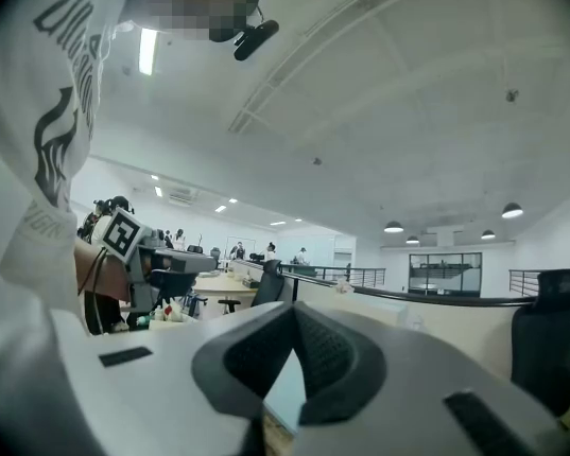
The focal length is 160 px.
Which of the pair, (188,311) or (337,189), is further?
(337,189)

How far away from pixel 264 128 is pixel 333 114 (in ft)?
4.378

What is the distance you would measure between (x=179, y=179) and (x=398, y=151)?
4191mm

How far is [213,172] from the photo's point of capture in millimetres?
2627

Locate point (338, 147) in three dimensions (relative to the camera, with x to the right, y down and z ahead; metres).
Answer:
(1.110, -1.694, 3.036)

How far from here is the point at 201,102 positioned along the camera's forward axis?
209.5 centimetres

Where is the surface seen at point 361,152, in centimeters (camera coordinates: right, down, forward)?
(162.8, -162.7, 299.8)

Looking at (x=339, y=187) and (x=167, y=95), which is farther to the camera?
(x=339, y=187)

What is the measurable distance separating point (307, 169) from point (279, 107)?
1627 millimetres

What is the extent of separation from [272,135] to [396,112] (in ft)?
7.723

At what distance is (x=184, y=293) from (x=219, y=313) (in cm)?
290.7

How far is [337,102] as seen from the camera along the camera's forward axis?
2061 mm

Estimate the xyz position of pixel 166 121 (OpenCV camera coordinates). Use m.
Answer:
(-2.058, -1.789, 2.072)

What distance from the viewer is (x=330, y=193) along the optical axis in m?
4.154

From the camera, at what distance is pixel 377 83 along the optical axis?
5.140 feet

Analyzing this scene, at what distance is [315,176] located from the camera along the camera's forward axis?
3840mm

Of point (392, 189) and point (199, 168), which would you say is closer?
point (199, 168)

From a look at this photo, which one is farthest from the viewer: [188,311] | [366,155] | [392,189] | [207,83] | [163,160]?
[392,189]

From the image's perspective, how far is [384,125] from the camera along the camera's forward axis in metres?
2.226

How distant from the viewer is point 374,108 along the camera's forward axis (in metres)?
1.987

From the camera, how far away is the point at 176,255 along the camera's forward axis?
0.225 m

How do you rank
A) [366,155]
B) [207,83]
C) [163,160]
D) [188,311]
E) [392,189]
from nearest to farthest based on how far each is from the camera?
[188,311], [207,83], [163,160], [366,155], [392,189]

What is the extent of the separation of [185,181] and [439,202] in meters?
6.659
